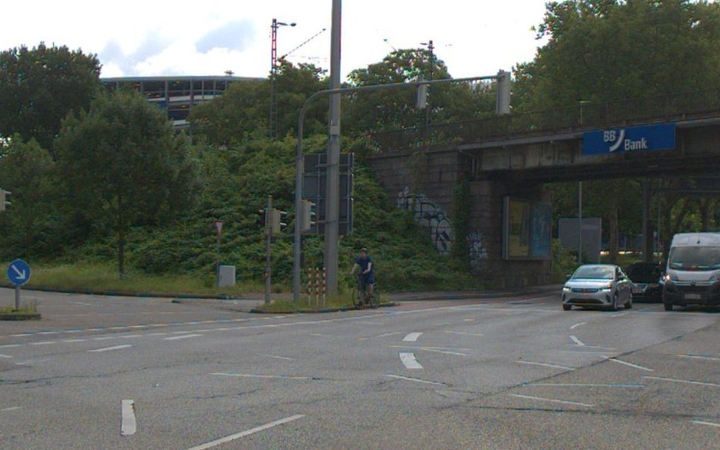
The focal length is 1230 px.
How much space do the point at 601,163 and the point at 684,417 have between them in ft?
119

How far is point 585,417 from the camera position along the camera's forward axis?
1355 centimetres

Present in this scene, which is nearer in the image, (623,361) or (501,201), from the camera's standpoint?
(623,361)

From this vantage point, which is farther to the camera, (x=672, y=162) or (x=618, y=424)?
(x=672, y=162)

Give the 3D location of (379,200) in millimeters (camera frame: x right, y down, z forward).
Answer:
(1015, -1218, 63364)

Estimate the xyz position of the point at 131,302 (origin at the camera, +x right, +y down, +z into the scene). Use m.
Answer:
(-9.83, 3.19, 52.84)

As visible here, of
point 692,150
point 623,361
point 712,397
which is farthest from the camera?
point 692,150

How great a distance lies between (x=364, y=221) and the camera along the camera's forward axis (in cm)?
5979

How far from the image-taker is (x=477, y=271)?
5670 centimetres

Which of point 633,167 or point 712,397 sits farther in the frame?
point 633,167

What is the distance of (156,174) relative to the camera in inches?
2211

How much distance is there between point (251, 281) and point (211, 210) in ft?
40.2

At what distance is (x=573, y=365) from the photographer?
22445mm

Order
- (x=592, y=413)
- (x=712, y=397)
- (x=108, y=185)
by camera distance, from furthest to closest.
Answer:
(x=108, y=185) → (x=712, y=397) → (x=592, y=413)

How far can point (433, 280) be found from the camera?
2215 inches

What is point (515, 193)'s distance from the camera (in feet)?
215

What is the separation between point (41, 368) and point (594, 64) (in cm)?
6173

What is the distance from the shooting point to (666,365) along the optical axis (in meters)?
22.1

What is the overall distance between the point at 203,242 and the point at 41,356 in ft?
120

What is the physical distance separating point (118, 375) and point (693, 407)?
33.2 ft

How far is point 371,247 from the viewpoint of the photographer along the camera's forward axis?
58340 mm

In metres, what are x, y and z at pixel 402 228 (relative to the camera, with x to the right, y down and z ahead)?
(2.05, 0.15, 60.13)

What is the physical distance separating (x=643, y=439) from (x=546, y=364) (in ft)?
36.2
